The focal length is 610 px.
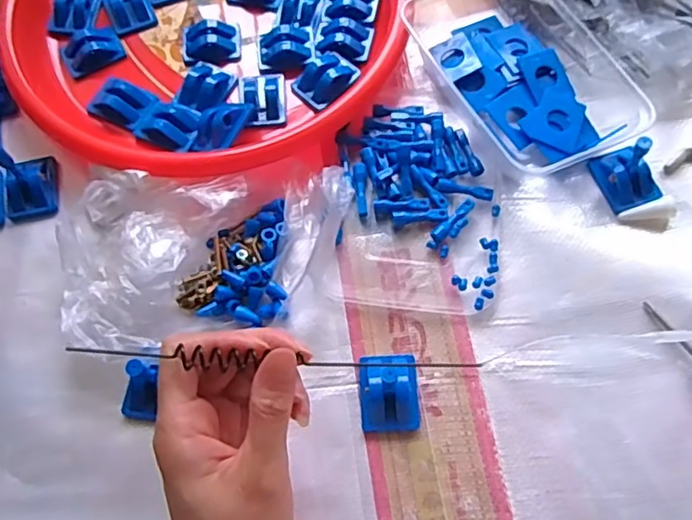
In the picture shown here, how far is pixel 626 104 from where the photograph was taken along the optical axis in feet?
1.47

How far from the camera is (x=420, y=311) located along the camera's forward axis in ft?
1.28

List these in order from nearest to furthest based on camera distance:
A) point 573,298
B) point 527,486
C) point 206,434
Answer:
point 206,434
point 527,486
point 573,298

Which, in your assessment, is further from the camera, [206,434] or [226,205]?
[226,205]

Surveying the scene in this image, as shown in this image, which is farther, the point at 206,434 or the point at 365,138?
the point at 365,138

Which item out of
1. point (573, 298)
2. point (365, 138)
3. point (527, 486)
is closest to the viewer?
point (527, 486)

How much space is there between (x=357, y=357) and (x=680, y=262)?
21.7 centimetres

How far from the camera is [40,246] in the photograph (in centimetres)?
41.6

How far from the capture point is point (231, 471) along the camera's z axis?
27.1 centimetres

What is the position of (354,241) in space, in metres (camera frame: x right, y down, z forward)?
(0.006, -0.012, 0.409)

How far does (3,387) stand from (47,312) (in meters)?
0.05

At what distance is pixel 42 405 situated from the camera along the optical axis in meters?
0.37

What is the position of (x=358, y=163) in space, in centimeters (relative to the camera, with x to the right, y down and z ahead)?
(0.8, -6.6, 42.3)

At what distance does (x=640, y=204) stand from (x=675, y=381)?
118 mm

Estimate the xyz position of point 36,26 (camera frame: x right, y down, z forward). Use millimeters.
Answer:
(-231, -175, 459)

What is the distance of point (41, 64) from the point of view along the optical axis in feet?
1.47

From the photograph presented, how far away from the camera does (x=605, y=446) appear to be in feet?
1.17

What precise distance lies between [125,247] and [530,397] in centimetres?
26.0

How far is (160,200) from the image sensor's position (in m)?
0.40

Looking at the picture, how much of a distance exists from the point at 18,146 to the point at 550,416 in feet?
1.36

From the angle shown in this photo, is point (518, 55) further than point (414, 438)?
Yes

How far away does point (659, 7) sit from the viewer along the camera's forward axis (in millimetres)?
464

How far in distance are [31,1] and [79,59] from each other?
54mm
